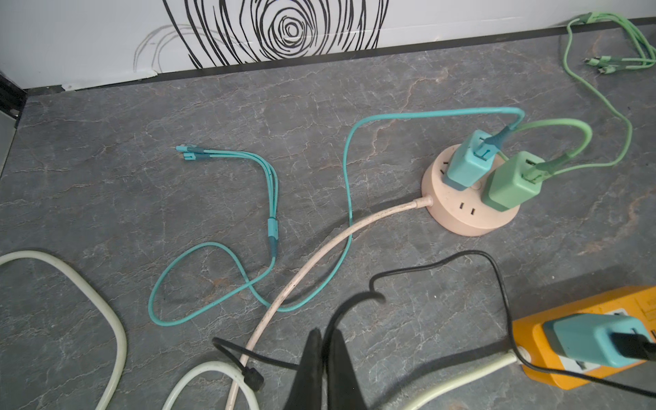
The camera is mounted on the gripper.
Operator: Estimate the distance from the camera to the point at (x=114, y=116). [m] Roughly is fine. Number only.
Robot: 0.32
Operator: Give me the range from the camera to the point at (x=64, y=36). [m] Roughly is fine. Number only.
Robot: 0.31
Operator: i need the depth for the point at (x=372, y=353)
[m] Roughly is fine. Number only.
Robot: 0.23
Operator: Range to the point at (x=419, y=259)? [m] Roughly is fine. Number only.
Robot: 0.26
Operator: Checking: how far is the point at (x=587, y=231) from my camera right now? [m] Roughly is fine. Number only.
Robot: 0.27
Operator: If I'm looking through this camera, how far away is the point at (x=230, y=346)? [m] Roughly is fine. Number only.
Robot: 0.21
